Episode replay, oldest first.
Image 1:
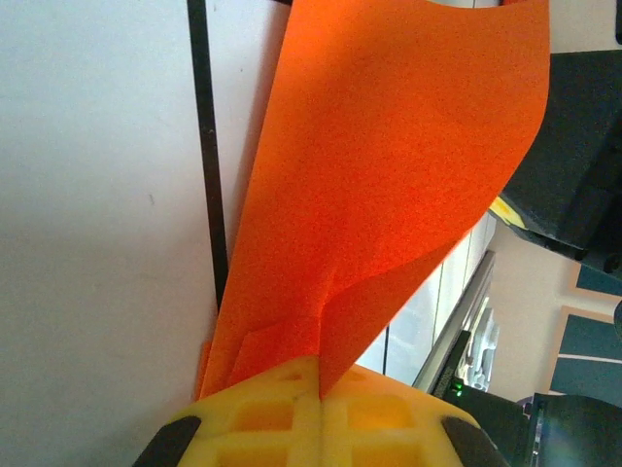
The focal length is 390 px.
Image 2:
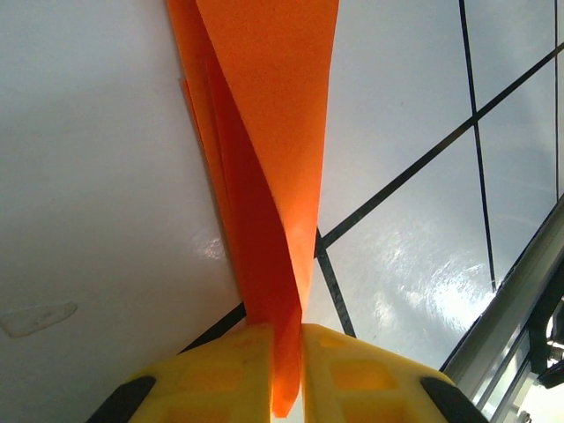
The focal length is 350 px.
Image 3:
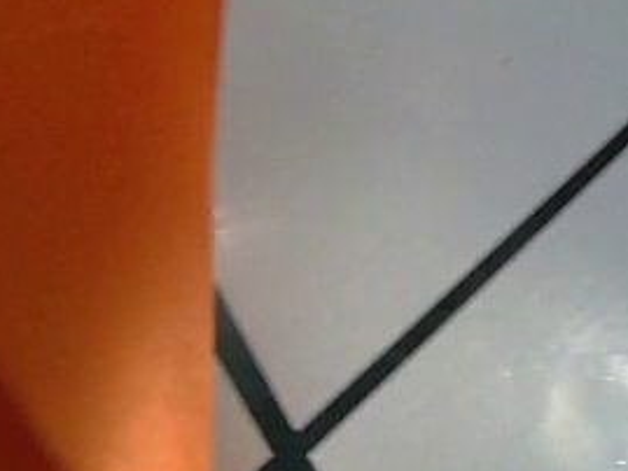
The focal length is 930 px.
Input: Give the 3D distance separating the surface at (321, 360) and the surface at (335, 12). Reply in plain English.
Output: 4.1 cm
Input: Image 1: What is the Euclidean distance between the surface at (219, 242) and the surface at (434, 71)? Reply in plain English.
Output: Looks like 7.9 cm.
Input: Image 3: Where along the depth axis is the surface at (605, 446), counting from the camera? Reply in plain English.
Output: Looks like 15.5 cm.
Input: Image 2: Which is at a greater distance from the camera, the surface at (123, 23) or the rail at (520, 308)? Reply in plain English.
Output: That's the rail at (520, 308).
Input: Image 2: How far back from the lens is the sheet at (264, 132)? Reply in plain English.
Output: Roughly 7.8 cm from the viewpoint.
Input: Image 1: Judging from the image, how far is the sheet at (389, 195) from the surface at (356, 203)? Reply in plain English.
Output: Just about 1.0 cm.
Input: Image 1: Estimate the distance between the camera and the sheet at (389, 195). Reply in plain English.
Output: Approximately 10.0 cm.
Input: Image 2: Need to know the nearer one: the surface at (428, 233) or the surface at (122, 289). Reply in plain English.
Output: The surface at (122, 289) is closer.
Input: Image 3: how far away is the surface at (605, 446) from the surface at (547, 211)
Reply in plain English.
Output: Around 4.8 cm.
